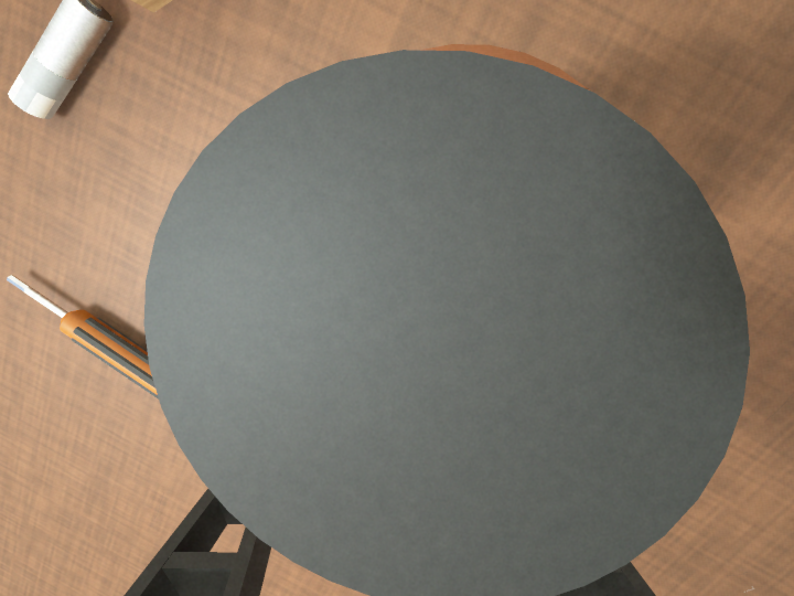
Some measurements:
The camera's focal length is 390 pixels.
[INFO] the screwdriver L-R distance from jaws: 14 centimeters left
[INFO] the battery lateral offset from jaws: 13 centimeters left
[INFO] left or right from the jaws to the spot at pixel x=25, y=1: left
[INFO] fingertip-nearest of the bottle, the spot at pixel x=45, y=121: the bottle
[INFO] estimated depth of the screwdriver: 18 centimeters
[INFO] TCP lateral offset to the spot at pixel x=35, y=231: 17 centimeters left
